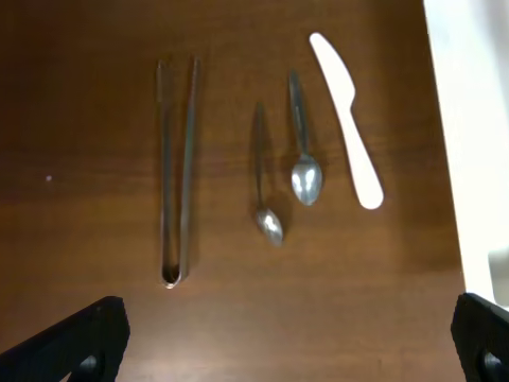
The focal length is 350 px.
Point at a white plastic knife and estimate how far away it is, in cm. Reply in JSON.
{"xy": [335, 70], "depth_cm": 32.5}
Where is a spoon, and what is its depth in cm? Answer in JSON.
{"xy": [306, 171], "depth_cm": 31.2}
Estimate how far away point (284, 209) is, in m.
0.327
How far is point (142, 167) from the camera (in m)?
0.357
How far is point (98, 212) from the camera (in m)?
0.363
